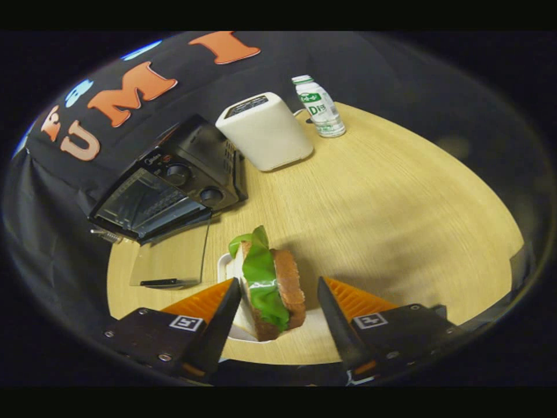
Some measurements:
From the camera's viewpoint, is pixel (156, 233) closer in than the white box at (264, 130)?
No
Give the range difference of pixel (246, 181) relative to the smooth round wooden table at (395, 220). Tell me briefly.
About 0.174 metres further away.
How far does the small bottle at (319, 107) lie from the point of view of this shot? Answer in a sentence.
It's about 0.303 metres away.
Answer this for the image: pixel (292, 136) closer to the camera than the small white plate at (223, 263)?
No
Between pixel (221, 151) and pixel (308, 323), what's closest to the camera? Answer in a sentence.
I'd say pixel (308, 323).
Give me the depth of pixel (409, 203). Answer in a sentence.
Pixel (409, 203) sits about 0.200 metres away.
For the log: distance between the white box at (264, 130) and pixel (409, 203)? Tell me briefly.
Close to 0.243 metres.
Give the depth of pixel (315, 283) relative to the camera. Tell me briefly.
About 0.210 metres from the camera.
